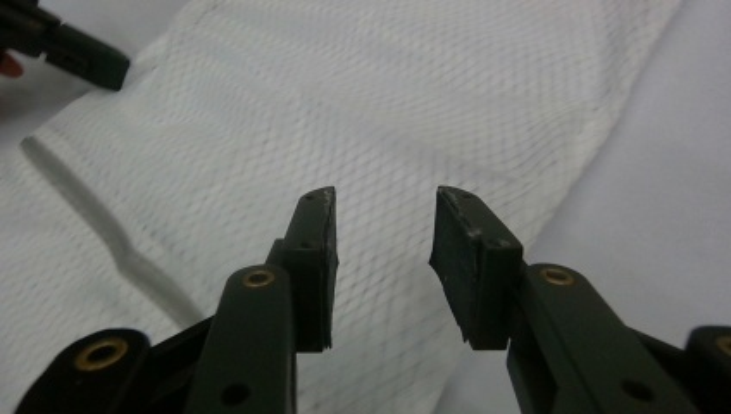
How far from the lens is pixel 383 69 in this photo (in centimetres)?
21.1

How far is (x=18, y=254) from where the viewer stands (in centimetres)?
19.5

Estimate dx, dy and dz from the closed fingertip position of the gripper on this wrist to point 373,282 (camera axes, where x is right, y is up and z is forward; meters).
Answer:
(-0.005, -0.021, 0.037)

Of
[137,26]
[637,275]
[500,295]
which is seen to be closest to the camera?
[500,295]

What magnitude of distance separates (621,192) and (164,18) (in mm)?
326

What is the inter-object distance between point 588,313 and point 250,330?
5.5cm

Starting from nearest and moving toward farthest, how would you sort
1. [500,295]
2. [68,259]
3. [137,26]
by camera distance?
1. [500,295]
2. [68,259]
3. [137,26]

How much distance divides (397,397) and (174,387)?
8.8 centimetres

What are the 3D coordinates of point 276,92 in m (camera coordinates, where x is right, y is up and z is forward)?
(-0.050, 0.067, 0.215)

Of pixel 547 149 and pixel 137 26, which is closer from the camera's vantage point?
pixel 547 149

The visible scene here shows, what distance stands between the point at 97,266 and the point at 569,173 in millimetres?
223

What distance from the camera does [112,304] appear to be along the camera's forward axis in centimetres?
16.8

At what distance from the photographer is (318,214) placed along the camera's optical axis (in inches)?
3.62

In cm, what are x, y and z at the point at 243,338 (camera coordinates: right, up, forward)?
(-1.9, -2.0, 5.8)

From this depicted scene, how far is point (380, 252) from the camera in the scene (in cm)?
15.6

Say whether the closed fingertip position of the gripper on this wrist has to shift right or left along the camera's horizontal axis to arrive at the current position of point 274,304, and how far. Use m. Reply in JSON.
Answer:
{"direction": "left", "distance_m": 0.025}

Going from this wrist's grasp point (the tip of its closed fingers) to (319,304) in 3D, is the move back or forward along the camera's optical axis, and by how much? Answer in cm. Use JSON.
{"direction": "back", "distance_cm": 3.4}

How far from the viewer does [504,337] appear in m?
0.078

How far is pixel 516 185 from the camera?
0.161 metres

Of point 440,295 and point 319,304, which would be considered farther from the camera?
point 440,295

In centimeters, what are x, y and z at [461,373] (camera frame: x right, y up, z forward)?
(3.3, -5.7, 12.8)

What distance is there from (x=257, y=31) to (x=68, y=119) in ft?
0.455

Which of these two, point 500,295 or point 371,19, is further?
point 371,19

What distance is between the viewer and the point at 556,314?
0.061 metres

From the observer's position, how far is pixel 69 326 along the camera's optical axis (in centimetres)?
16.6

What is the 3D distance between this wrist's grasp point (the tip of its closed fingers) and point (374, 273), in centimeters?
4.3

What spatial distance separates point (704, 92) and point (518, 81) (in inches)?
3.11
